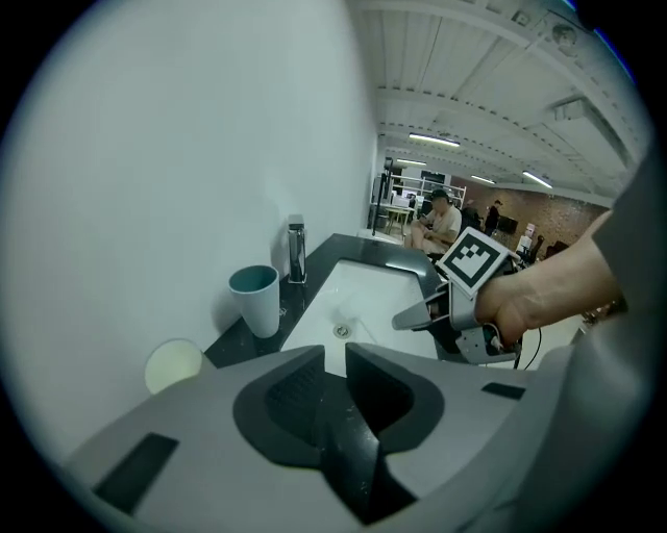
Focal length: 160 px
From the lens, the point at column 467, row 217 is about 191.6 centimeters away.
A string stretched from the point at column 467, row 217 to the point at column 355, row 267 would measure 242.4 centimeters.
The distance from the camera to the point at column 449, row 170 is 418.3 centimeters.
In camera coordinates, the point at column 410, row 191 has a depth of 454.4 centimeters.
